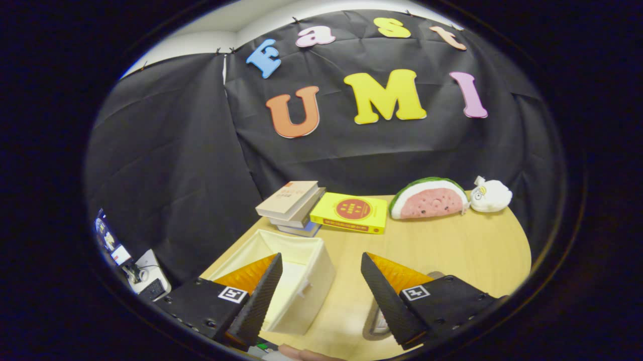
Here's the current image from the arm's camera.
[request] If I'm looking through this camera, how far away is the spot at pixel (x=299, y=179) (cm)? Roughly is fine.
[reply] 98 cm
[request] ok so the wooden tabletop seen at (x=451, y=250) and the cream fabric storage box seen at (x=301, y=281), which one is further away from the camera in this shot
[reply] the wooden tabletop
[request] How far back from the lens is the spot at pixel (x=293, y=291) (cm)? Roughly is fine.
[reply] 20 cm
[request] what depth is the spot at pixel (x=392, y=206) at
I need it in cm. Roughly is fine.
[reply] 56 cm
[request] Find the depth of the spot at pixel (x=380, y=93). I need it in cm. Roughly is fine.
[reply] 64 cm
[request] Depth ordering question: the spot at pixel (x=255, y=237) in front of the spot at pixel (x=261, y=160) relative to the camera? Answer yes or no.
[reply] yes
